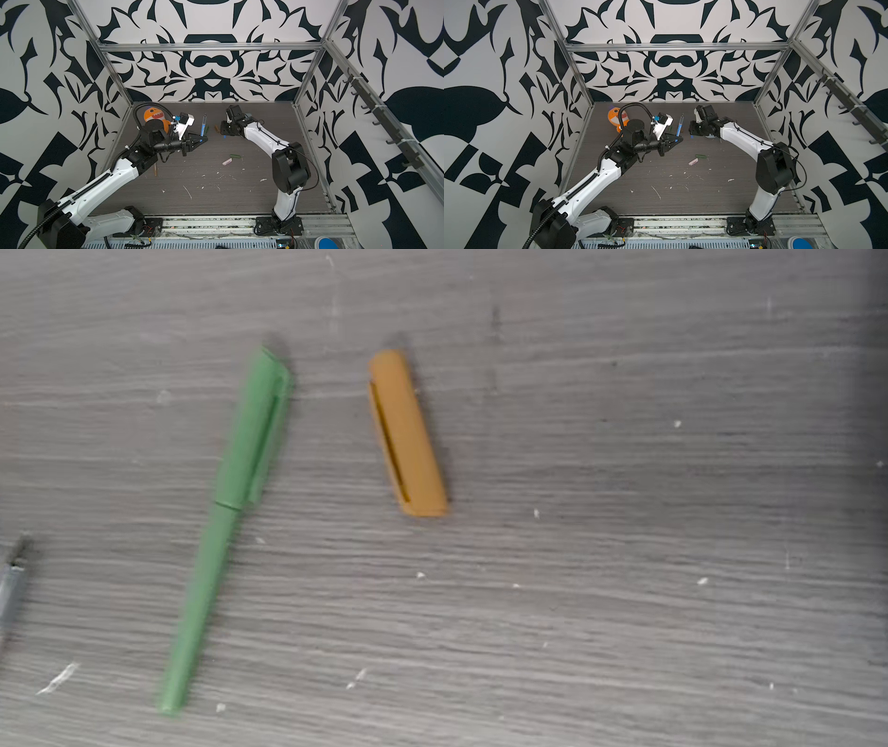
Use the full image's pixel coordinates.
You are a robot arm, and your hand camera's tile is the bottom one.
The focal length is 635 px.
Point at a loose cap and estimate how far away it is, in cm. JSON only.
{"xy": [406, 435], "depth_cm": 22.2}
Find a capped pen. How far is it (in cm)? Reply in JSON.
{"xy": [226, 527], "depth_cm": 24.8}
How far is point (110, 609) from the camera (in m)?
0.27
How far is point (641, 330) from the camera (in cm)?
20.8
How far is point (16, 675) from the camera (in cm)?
28.8
